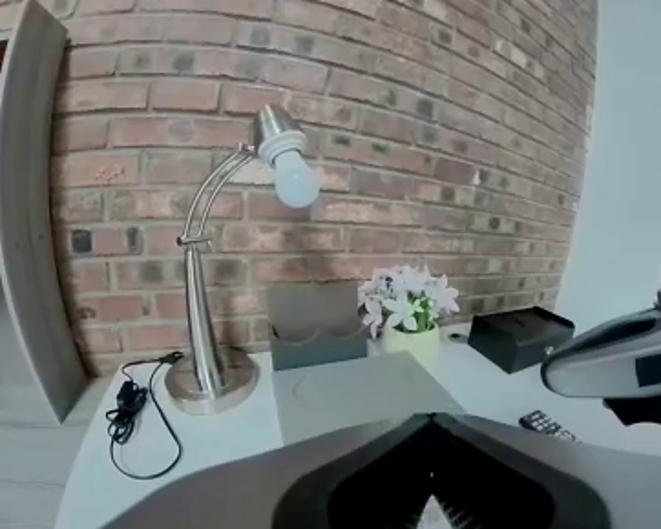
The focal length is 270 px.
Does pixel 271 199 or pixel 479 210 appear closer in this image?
pixel 271 199

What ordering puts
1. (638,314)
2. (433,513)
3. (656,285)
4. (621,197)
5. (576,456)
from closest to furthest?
(576,456) → (638,314) → (433,513) → (656,285) → (621,197)

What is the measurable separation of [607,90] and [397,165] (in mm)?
902

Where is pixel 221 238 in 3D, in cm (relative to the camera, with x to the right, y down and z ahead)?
(-19.2, -4.7, 50.6)

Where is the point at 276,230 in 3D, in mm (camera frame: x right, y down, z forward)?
(-99, -61, 526)

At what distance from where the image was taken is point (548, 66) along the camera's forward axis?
21.63 inches

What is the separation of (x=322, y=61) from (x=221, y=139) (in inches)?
8.76

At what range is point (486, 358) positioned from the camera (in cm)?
51.7

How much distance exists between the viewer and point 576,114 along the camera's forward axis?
61.5 centimetres

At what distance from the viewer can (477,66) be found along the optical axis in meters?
0.516

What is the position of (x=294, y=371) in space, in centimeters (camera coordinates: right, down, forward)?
(-6.1, 16.6, 43.3)

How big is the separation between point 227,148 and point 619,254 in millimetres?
1109

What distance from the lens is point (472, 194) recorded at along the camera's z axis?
0.601 m

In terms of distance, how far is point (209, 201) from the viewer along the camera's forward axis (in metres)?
0.402

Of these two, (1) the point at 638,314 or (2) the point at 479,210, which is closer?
(1) the point at 638,314

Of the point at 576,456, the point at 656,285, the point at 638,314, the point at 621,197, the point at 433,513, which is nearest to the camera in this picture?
the point at 576,456

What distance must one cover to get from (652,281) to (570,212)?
376 millimetres

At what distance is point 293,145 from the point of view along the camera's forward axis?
310 millimetres

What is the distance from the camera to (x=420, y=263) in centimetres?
61.5

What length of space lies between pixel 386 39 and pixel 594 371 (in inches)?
24.98

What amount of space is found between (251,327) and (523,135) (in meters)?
0.820

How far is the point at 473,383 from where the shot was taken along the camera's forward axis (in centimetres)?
44.0

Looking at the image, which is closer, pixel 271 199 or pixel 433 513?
pixel 433 513
